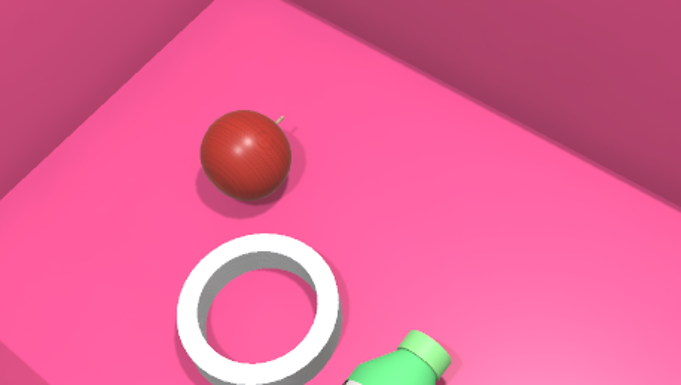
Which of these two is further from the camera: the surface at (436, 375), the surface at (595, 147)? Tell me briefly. The surface at (595, 147).
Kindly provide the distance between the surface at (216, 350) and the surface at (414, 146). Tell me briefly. Roughly 19.7 centimetres.
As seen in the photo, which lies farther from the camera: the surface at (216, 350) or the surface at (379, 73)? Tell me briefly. Farther: the surface at (379, 73)
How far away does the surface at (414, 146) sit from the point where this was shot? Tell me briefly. Maybe 66.3 centimetres.
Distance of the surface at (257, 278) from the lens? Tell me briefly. 62.1 centimetres, roughly.
